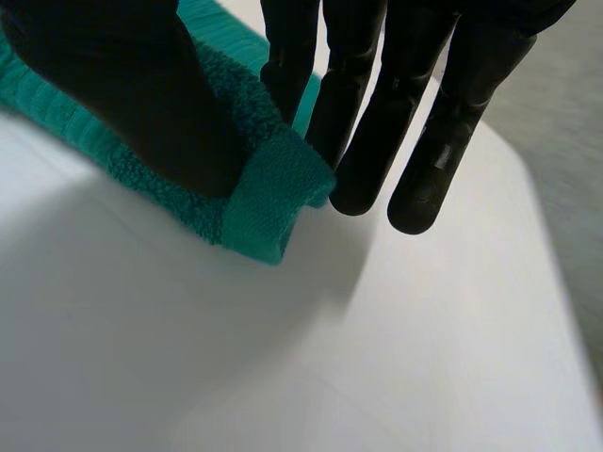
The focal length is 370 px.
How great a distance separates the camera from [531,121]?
21.39 inches

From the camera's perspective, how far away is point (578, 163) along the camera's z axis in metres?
0.545

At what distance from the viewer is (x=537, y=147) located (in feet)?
1.831

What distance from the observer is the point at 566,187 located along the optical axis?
56.7cm

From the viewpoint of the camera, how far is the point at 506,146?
22.11 inches

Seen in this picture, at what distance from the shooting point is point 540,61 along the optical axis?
1.646ft

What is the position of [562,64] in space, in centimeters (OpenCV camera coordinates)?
(35.5, -21.4, 49.5)

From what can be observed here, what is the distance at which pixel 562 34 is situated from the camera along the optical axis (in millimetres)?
478

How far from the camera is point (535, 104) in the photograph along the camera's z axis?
530mm

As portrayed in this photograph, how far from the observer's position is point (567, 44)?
48.1 cm

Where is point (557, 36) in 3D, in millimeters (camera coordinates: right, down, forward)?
(339, -245, 482)
